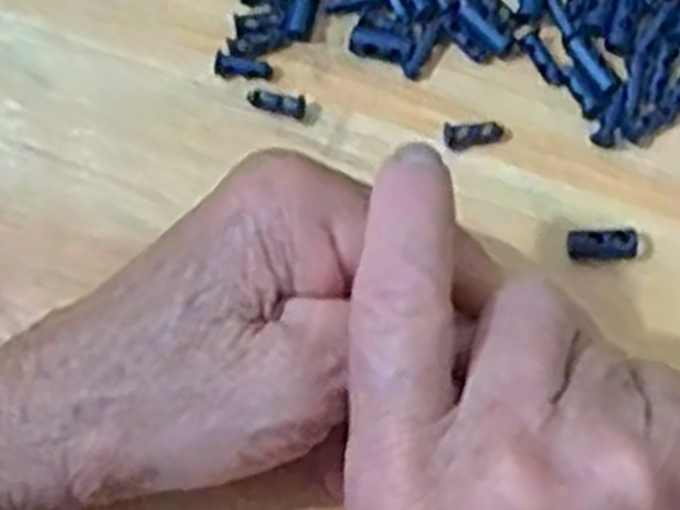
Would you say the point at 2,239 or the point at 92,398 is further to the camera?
the point at 2,239

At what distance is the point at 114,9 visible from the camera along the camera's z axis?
0.310 meters

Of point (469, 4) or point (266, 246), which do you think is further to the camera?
point (469, 4)

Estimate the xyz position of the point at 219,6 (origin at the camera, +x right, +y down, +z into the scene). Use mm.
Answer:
(-35, -73, 306)

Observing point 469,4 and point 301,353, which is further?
point 469,4

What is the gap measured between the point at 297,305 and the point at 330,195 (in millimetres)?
24

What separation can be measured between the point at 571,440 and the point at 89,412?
0.096 m

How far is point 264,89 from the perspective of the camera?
11.76 inches

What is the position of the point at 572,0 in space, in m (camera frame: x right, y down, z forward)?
(0.067, -0.074, 0.297)

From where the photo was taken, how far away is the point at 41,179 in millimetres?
298

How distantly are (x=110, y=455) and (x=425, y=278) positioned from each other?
0.075 metres

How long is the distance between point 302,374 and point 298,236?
0.029 metres

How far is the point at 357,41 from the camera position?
0.297 m

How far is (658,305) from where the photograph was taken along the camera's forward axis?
27.3 centimetres

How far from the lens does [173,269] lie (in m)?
0.215

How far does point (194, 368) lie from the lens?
0.209 metres

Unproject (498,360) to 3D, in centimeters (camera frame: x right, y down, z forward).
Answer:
(3.1, 2.1, 20.4)

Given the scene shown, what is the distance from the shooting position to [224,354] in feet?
0.682

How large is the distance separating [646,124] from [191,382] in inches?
6.02

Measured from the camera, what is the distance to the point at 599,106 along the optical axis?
0.945ft

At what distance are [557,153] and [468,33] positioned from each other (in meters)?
0.044
